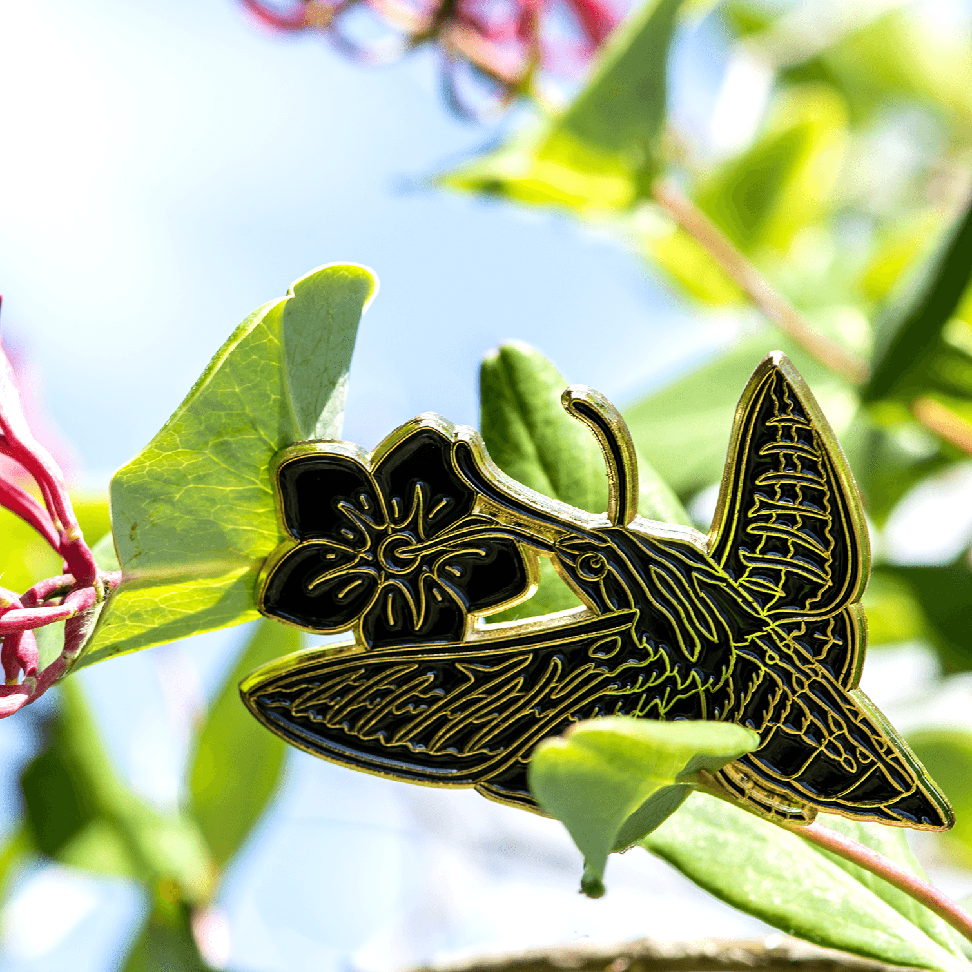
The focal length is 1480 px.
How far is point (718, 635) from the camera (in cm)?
10.5
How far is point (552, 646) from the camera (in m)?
0.107
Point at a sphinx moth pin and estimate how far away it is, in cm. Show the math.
Pixel: (600, 653)
Opposite edges: (260, 585), (862, 633)
Size in the image = sqrt((862 - 260)^2 + (633 - 585)^2) = 604 px
True size: about 4.3 cm
Depth = focal length * true size / size in the image = 1480 * 4.3 / 604 = 10.5 cm
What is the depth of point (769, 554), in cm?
10.3
